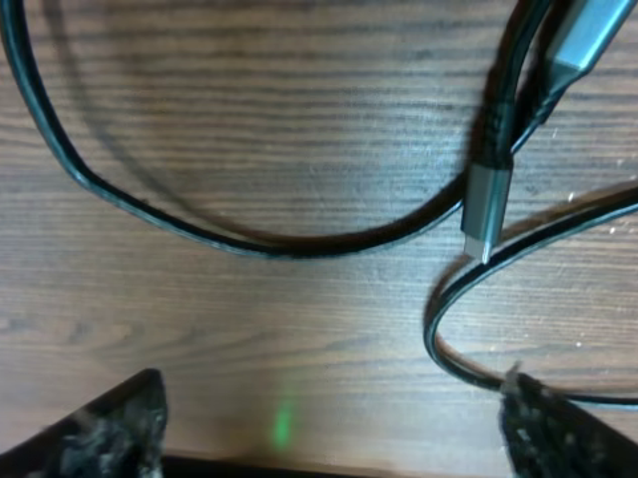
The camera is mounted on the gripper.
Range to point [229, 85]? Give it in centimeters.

Around 11.1 centimeters.

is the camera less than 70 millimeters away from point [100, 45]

No.

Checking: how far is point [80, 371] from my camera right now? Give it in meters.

Around 0.264 meters.

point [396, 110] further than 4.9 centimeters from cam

Yes.

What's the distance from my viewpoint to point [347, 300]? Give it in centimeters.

Around 16.9 centimeters.

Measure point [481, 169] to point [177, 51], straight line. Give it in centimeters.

Around 8.0 centimeters.

